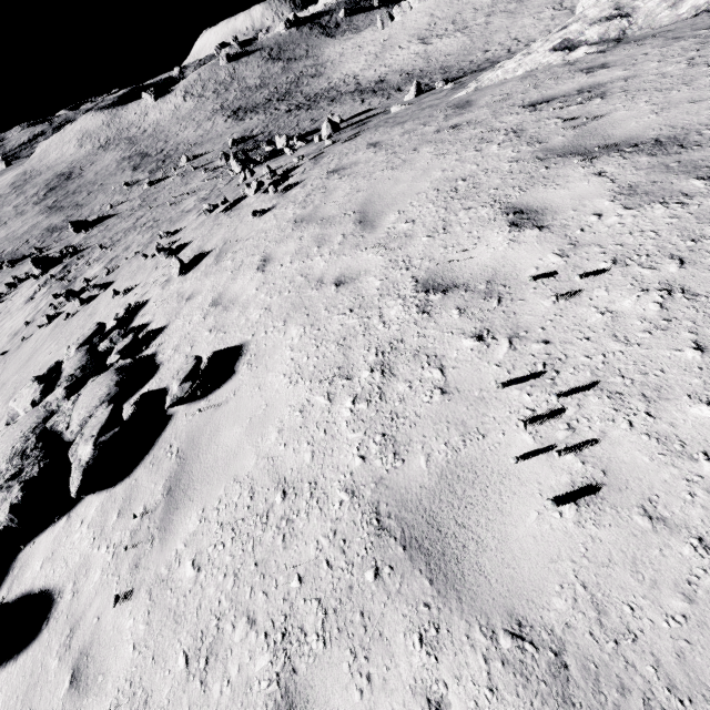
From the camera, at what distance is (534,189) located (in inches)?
142

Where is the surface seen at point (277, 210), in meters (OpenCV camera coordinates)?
(-1.70, -3.20, 7.84)

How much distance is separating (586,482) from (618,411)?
0.44 metres

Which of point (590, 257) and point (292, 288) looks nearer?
point (590, 257)

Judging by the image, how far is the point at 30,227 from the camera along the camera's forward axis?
164 ft

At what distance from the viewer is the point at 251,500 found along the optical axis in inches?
112

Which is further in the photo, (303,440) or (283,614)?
(303,440)

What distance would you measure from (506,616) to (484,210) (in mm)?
3532

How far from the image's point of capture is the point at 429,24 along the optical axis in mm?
57188

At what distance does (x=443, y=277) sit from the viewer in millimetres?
3375

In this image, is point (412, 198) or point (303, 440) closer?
point (303, 440)

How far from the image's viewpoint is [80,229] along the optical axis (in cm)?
3803

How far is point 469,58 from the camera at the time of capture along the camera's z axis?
135 feet

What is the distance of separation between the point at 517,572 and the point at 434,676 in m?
0.59

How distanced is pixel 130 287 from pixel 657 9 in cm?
1348

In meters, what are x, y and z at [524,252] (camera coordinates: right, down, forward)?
(1.44, -0.87, 3.02)

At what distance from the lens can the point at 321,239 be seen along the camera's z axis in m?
5.53

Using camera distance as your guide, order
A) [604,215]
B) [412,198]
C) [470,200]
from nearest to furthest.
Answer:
[604,215] → [470,200] → [412,198]

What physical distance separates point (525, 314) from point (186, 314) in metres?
5.92

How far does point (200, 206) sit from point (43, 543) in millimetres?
16303

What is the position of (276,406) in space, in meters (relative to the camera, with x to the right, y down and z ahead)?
(-0.76, 0.50, 3.45)

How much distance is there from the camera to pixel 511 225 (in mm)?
3352

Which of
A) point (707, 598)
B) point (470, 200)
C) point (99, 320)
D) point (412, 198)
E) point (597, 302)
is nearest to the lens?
point (707, 598)
